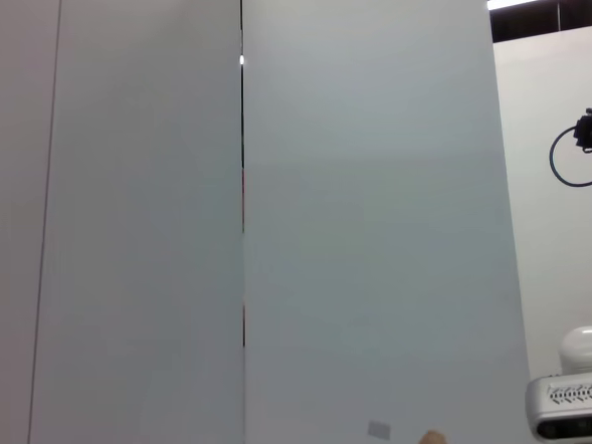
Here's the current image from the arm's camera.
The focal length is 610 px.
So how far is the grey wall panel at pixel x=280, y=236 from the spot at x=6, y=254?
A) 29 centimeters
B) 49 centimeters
B

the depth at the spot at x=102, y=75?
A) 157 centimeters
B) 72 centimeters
B

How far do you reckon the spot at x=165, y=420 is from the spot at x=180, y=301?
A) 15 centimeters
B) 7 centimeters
A

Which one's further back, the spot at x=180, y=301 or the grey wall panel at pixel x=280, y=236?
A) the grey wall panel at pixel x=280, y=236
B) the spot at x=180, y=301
A

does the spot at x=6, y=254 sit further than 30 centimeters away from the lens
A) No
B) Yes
B

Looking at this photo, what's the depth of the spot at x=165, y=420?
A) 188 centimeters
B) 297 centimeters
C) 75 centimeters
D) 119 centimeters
C

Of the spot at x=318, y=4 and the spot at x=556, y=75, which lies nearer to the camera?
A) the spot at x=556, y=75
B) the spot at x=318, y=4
B

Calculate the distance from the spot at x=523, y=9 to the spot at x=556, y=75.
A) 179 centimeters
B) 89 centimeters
A

